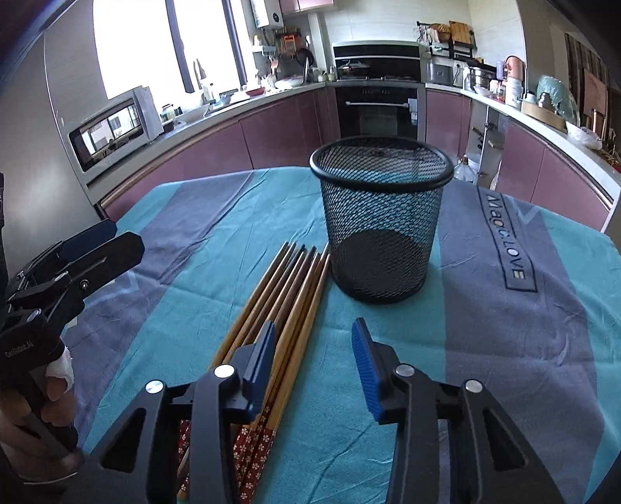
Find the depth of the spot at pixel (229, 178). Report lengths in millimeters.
Roughly 364 mm.

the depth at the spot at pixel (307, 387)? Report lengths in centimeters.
Around 13.7 cm.

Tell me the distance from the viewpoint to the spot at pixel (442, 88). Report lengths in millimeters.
It's roughly 1388 mm from the lens.

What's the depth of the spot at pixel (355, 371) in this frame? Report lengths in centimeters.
I'd say 14.0 cm.

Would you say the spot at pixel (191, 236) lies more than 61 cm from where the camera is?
No

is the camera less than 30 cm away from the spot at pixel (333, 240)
Yes

